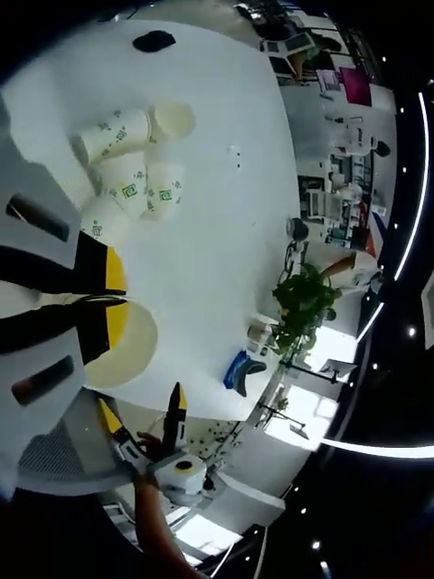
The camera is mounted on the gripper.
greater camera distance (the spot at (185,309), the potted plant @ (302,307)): The potted plant @ (302,307).
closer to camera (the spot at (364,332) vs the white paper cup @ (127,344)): The white paper cup @ (127,344).
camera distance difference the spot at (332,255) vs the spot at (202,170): 89.9 centimetres.
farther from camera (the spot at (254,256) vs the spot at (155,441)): The spot at (254,256).
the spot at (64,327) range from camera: 5.1 centimetres.
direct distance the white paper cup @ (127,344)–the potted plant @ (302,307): 64.5 centimetres.
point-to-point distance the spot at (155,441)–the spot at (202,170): 53.0 centimetres.
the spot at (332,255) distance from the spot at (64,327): 153.3 centimetres.
